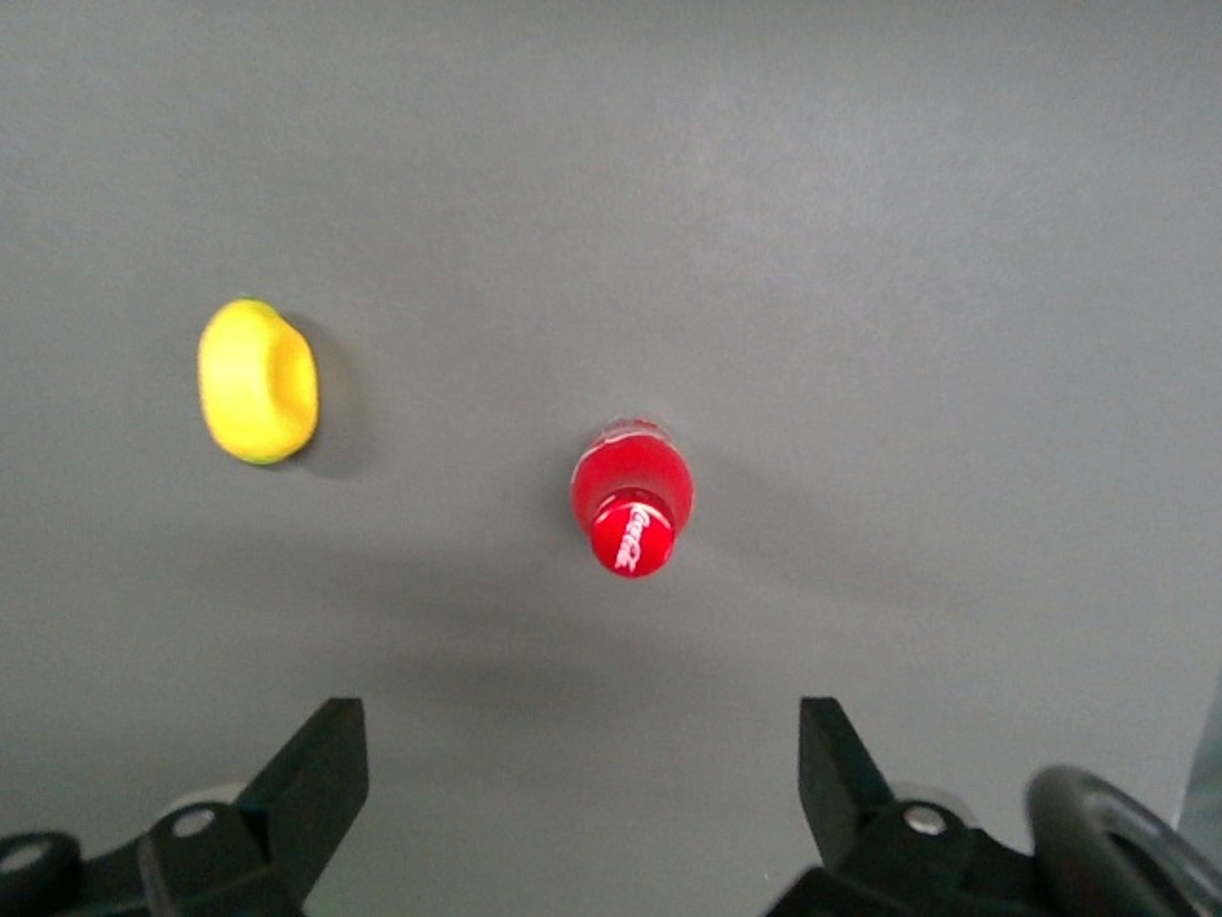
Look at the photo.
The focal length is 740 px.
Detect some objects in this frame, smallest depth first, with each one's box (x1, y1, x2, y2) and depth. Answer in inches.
- red bottle: [571, 418, 695, 579]; 9.1 in
- yellow plastic object: [199, 300, 319, 464]; 14.0 in

